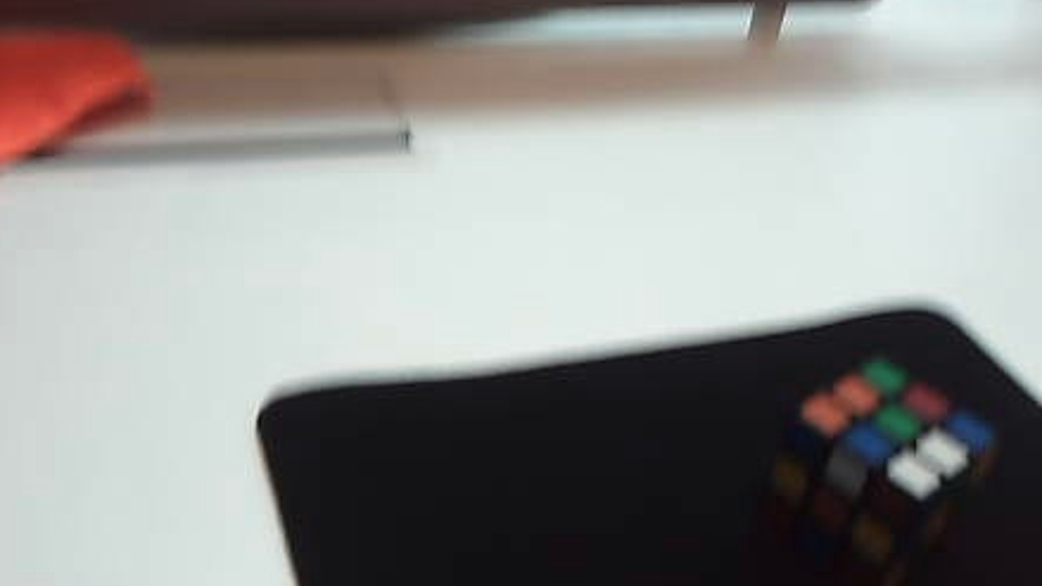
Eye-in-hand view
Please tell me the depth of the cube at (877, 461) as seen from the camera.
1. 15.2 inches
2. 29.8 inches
1
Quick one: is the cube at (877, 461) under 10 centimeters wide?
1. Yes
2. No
1
